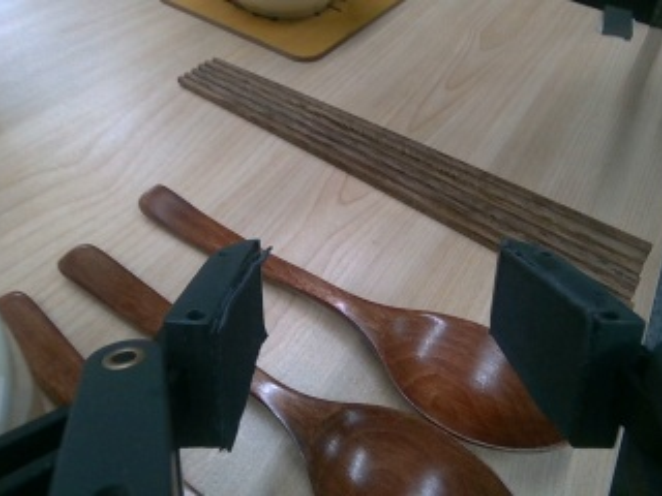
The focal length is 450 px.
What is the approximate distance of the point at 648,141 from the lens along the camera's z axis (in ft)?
0.818

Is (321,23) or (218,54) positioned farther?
(321,23)

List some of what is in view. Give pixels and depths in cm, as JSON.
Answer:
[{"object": "outermost spoon", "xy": [431, 366], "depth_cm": 15.1}]

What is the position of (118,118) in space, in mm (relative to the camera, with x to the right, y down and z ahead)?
(-111, -68, 234)

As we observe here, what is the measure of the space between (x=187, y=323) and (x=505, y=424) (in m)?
0.115

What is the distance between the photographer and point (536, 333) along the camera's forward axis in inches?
3.62

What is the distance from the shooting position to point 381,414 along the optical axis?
0.137 meters

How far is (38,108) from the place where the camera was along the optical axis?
235 mm

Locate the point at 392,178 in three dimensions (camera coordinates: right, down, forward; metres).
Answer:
(0.029, -0.033, 0.213)

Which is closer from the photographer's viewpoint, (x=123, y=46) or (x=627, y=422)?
(x=627, y=422)

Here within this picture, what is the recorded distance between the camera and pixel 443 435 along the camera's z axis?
136 mm

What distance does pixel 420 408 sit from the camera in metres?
0.144

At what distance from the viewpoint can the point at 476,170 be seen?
218 millimetres

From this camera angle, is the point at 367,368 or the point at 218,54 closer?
the point at 367,368

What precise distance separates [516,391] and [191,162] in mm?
172

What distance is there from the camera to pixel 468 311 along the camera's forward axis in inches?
6.96

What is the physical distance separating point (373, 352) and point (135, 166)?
14.3 centimetres

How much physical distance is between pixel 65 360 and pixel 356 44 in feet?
0.814
